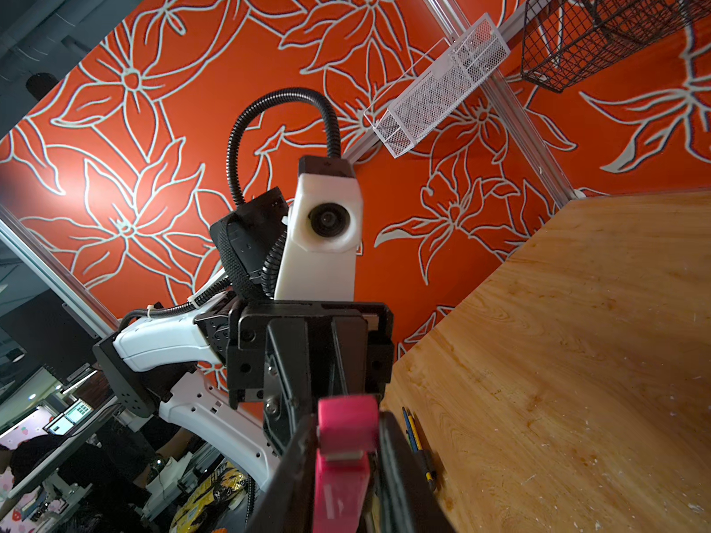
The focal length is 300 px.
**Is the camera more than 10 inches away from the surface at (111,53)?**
yes

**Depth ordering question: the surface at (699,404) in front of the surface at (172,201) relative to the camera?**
yes

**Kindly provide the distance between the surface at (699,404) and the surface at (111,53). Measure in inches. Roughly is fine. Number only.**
42

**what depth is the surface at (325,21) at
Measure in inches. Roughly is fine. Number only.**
26

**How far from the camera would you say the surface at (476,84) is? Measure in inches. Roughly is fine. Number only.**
24

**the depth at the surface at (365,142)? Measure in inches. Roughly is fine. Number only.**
27

